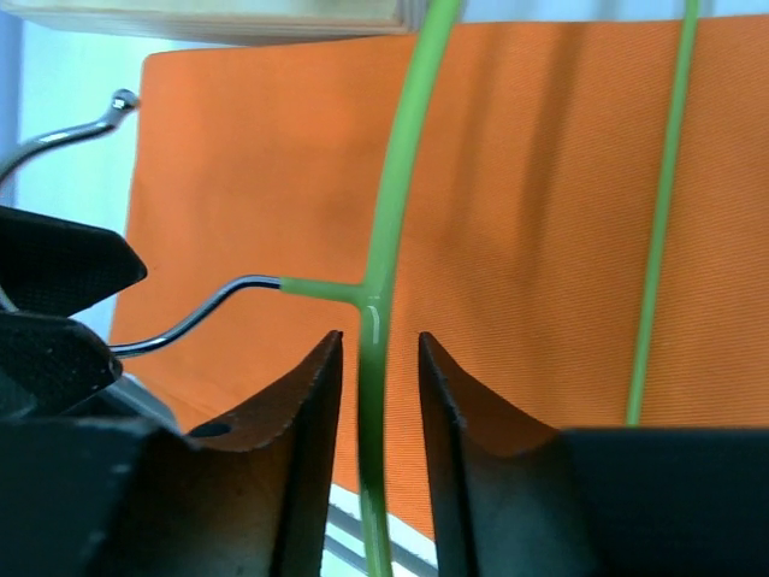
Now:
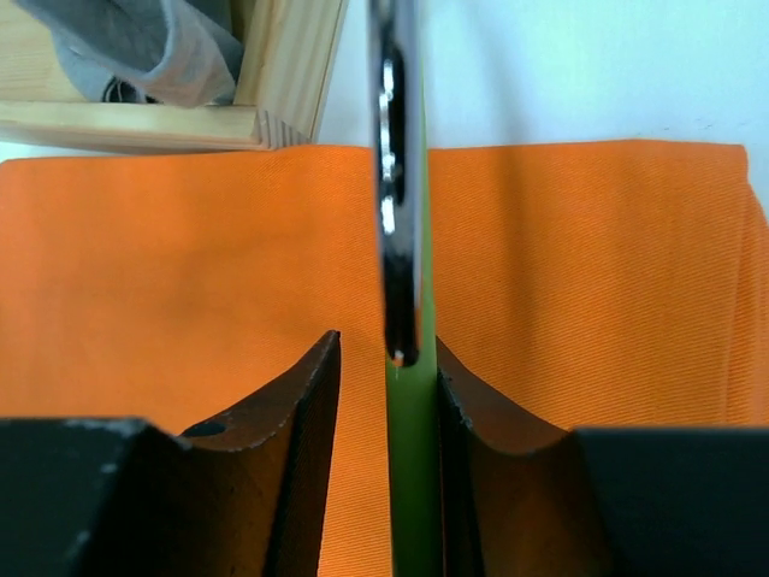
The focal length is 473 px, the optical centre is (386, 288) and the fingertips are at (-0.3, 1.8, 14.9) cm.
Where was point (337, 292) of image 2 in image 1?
[471, 195]
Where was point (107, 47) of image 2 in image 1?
out of view
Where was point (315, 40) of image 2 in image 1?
out of view
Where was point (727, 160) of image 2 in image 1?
out of view
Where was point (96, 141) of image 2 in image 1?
[236, 30]
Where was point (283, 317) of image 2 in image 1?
[412, 221]
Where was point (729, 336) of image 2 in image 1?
out of view
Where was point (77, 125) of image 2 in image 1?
[215, 12]
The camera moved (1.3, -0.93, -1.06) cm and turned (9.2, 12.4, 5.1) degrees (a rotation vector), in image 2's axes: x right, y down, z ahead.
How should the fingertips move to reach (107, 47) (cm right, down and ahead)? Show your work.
Same point in image 1: out of view, so can't triangulate
Depth ~ 17.6 cm
Right of the camera ~ -10.5 cm
Down from the camera ~ -9.1 cm
Offset = (right, down, depth) - fingertips = (-10.5, -9.1, 17.6) - (-0.3, 1.8, 14.9) = (-10.2, -10.9, 2.7) cm
Would closing now pinch that exact spot? no
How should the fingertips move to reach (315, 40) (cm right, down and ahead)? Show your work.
Same point in image 1: out of view, so can't triangulate
Depth ~ 25.0 cm
Right of the camera = (x - centre x) * depth / focal length = (315 - 386) * 25.0 / 473 = -3.8 cm
Down from the camera = (y - centre y) * depth / focal length = (40 - 288) * 25.0 / 473 = -13.1 cm
Offset = (right, down, depth) - fingertips = (-3.8, -13.1, 25.0) - (-0.3, 1.8, 14.9) = (-3.5, -14.9, 10.1) cm
Would closing now pinch that exact spot? no
